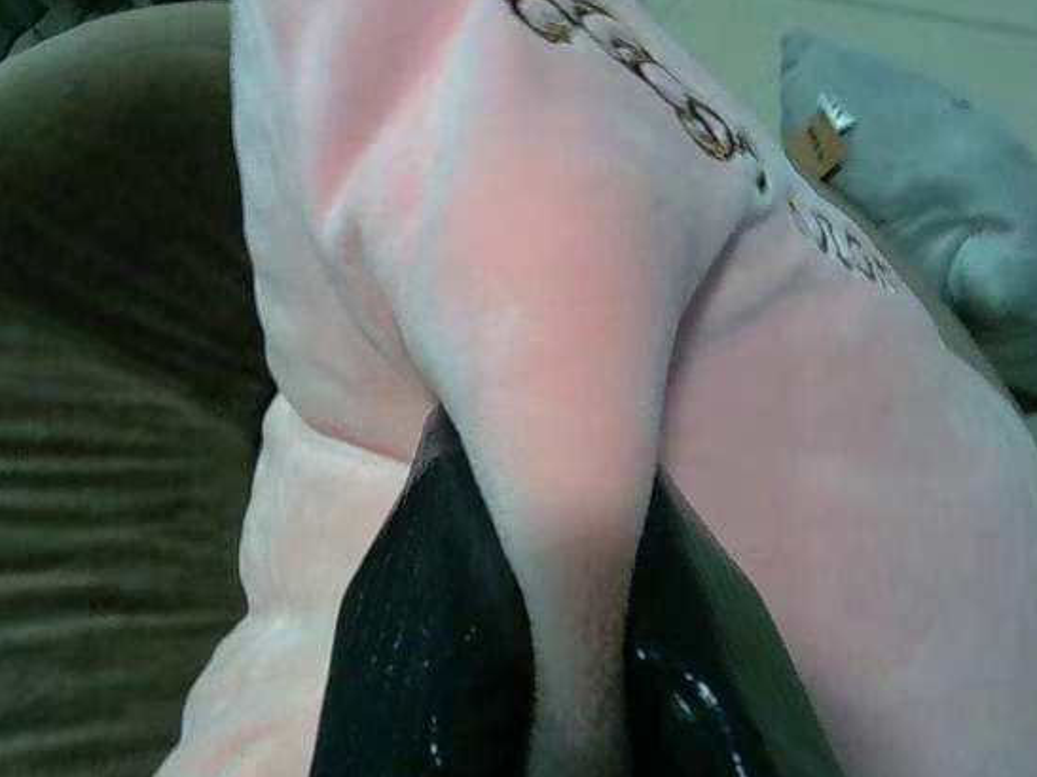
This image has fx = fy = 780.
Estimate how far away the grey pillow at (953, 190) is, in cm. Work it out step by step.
Actual span ≈ 10.1 cm
Edge pixels: (895, 243), (1014, 137)
Apparent span = √((1014 − 895)² + (243 − 137)²) = 159 px
Depth = focal length × actual span ÷ apparent span = 780 × 10.1 ÷ 159 = 49.5 cm
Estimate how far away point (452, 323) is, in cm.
7.7
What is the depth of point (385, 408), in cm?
12.4
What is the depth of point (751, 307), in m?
0.12
